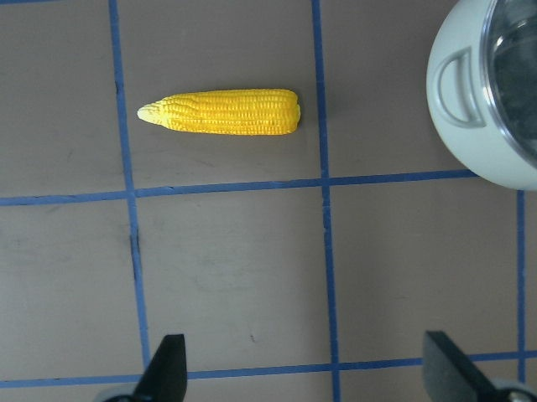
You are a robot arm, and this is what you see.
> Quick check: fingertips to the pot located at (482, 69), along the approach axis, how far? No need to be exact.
approximately 7in
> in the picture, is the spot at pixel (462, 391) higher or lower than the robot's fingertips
lower
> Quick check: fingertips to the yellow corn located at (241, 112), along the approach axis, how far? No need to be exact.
approximately 11in
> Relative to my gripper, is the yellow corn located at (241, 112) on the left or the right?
left
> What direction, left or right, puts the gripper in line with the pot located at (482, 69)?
right
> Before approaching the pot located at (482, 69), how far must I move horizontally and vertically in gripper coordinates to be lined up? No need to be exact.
right 7in, up 6in
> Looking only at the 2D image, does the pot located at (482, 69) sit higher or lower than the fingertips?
higher
